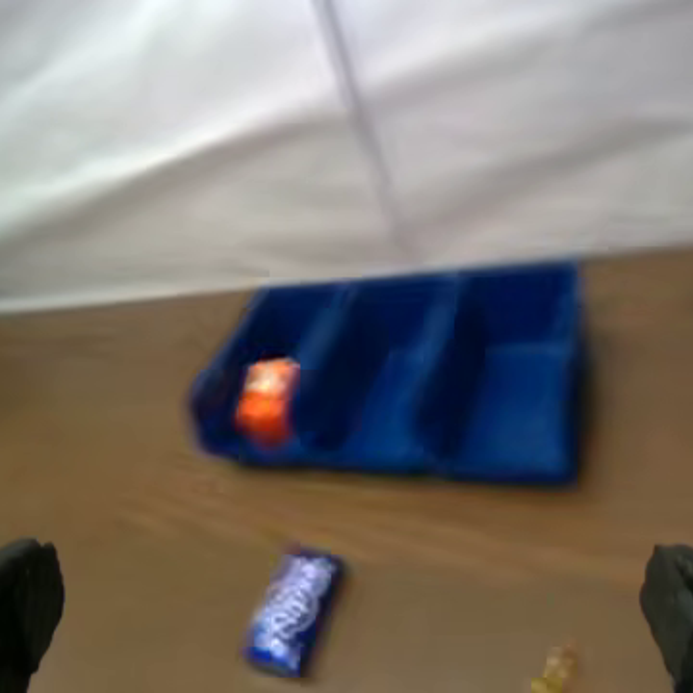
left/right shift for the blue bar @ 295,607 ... left 4.3 cm
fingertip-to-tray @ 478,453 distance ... 37.6 cm
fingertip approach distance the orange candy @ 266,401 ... 36.8 cm
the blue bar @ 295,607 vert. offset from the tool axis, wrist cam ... down 25.1 cm
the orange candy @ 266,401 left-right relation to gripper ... left
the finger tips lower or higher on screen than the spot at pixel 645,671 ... higher
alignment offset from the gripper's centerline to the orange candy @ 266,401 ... left 8.4 cm; down 21.1 cm
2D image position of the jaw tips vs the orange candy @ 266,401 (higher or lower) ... lower
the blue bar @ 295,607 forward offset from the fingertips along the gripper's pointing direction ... 19.5 cm
